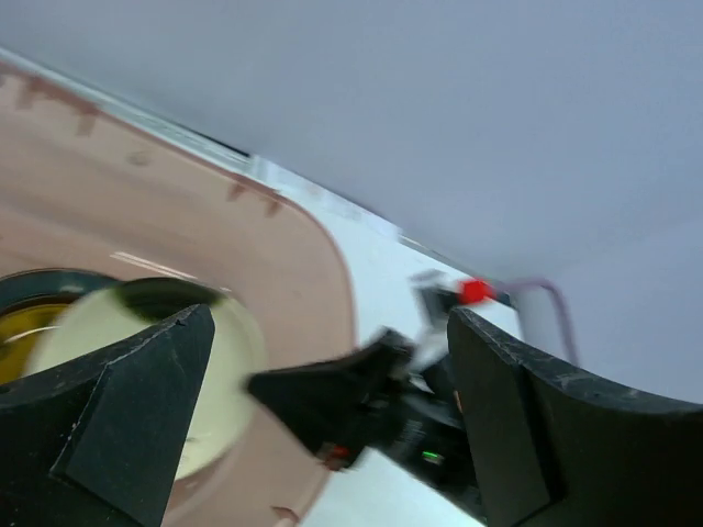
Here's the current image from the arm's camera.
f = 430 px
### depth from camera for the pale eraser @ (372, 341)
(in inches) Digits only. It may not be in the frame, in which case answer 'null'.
null

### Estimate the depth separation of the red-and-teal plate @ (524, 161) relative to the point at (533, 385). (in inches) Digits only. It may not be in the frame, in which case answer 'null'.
null

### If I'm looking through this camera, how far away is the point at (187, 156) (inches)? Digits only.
23.1

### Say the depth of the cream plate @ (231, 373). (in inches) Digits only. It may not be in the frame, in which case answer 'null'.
13.4

